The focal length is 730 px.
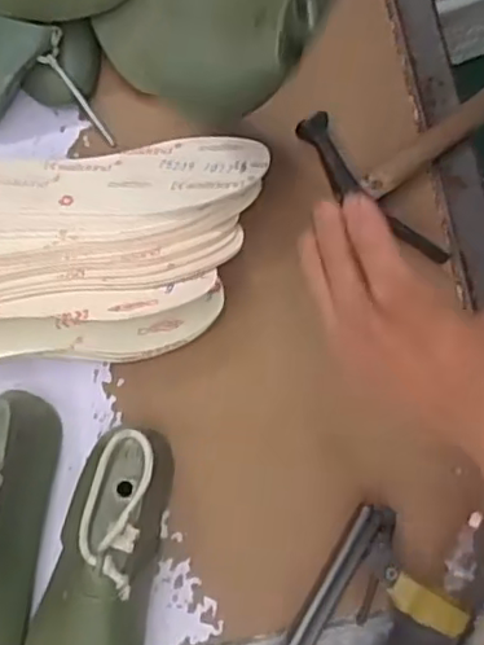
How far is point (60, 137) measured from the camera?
24.36 inches

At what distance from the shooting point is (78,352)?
1.857 feet

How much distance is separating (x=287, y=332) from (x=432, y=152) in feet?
0.62

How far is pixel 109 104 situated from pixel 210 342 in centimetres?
22.6

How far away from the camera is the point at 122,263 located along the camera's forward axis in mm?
550

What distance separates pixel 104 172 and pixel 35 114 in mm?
94

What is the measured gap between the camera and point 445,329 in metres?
0.32

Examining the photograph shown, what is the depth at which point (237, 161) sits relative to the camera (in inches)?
21.89

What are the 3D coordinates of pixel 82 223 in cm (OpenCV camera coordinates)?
(-12.3, -7.7, 55.7)

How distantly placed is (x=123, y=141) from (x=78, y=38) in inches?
3.72

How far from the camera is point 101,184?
1.886 ft

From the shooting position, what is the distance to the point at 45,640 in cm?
53.9

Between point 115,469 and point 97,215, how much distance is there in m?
0.19

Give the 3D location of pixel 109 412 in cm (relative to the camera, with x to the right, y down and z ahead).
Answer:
(-10.4, 6.9, 57.5)

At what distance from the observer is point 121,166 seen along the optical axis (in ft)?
1.92

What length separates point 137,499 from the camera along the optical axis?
479 millimetres

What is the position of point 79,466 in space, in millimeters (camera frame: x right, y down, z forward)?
(-125, 109, 566)

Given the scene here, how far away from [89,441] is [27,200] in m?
0.20
